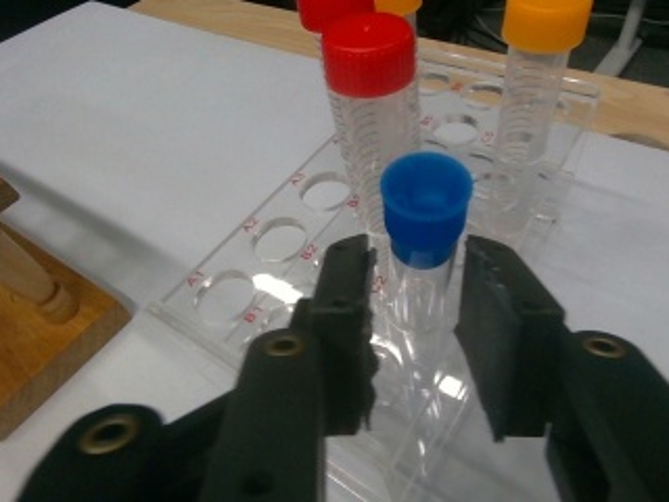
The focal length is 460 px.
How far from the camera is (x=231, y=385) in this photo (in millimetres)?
191

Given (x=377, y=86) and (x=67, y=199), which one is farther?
(x=67, y=199)

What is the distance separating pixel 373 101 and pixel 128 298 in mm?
178

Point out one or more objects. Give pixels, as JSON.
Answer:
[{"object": "clear rack", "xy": [274, 260]}]

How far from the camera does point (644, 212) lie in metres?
0.210

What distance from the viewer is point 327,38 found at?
9.9cm

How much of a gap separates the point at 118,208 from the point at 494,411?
0.257m

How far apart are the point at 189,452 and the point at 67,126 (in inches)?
13.93

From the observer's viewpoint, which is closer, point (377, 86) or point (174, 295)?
point (377, 86)

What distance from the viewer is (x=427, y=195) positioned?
0.225 feet

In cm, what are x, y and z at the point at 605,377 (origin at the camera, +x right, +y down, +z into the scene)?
(3.7, 1.8, 6.0)

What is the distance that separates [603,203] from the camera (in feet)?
0.717

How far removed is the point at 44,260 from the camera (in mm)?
235

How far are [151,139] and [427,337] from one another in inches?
11.21

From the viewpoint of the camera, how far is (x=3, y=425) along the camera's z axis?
19.0 cm

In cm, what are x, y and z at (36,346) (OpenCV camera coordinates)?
(-12.5, 4.0, 20.2)

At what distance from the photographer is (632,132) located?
27.7 centimetres

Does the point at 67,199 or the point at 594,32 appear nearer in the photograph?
the point at 67,199
